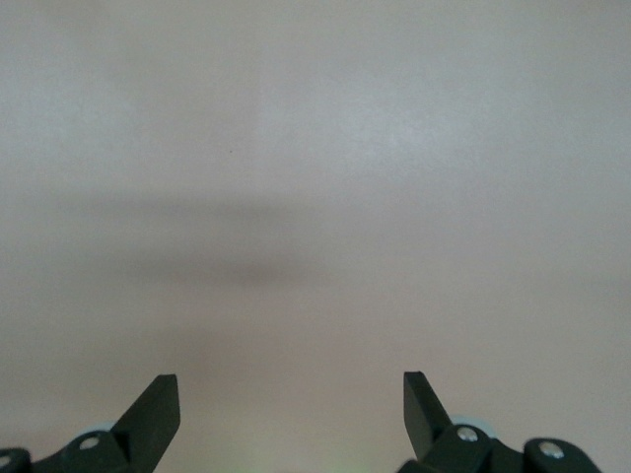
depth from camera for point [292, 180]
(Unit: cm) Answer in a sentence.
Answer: Point [292, 180] has a depth from the camera of 57.1 cm.
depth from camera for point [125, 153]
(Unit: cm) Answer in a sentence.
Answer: Point [125, 153] has a depth from the camera of 56.5 cm.
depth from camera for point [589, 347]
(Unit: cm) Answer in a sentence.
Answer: Point [589, 347] has a depth from the camera of 61.9 cm.
